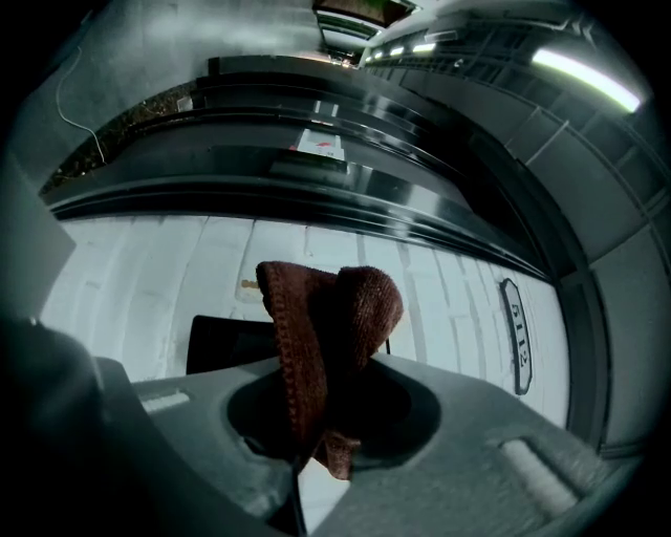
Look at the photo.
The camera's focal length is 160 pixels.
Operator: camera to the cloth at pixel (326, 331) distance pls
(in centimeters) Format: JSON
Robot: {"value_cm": 8.3}
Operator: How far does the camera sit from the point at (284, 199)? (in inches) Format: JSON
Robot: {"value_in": 6.4}
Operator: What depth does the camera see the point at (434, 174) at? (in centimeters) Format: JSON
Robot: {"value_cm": 94.2}
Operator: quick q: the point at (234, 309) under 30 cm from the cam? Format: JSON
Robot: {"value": true}
